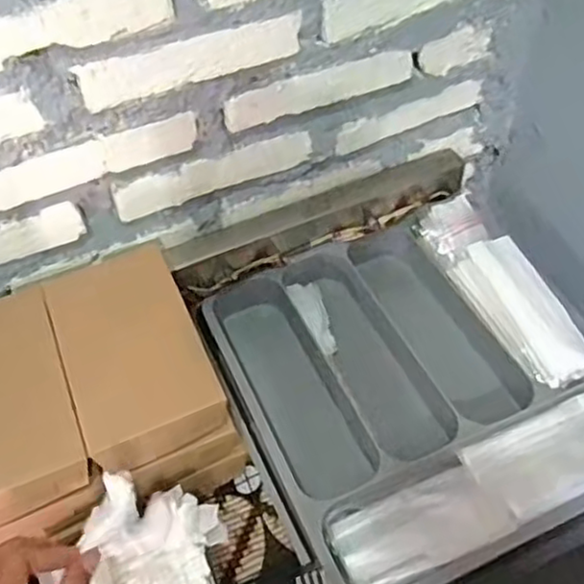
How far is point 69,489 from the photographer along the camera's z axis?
0.523 metres

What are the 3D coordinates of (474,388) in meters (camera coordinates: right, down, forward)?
(0.175, 0.092, 0.684)

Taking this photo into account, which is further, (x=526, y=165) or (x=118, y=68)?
(x=526, y=165)

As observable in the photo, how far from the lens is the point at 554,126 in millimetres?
709

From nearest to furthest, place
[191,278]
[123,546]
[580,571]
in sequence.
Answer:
[123,546] < [580,571] < [191,278]

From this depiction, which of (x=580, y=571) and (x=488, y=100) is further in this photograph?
(x=488, y=100)

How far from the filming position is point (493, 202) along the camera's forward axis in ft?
2.769

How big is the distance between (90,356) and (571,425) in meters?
0.410

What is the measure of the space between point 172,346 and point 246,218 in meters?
0.205

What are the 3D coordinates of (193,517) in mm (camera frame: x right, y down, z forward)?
(-75, 168, 530)

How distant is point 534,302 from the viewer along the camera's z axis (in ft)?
2.171

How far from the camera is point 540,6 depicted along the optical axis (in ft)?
2.136

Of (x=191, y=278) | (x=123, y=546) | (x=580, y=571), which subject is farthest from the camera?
(x=191, y=278)

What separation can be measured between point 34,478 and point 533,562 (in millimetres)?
394

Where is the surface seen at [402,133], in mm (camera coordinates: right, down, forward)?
(119, -172, 739)

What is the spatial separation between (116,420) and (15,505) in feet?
0.298

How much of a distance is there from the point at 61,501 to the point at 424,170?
49.4 centimetres

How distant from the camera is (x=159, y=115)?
58.2 centimetres

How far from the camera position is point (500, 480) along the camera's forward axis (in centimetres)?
58.6

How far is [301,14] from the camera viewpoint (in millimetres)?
574

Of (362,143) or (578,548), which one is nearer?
(578,548)

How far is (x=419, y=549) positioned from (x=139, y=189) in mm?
390

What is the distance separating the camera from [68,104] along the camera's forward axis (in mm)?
542
